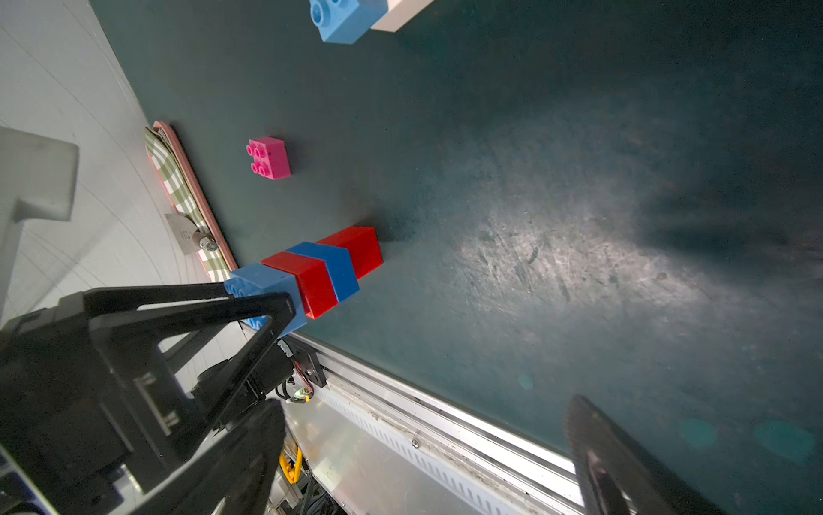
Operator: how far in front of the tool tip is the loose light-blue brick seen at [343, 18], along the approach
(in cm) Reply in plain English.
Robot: Measured along the approach axis, the fingertips are short of the loose light-blue brick seen at [343, 18] by 10cm.
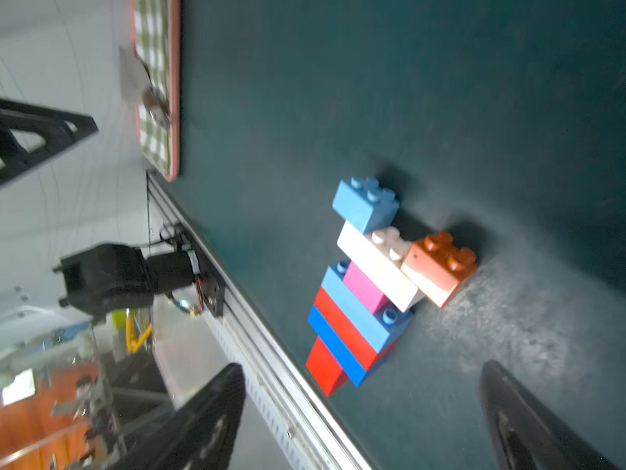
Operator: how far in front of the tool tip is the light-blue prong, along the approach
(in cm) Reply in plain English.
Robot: Measured along the approach axis, the fingertips are short of the light-blue prong by 10cm.
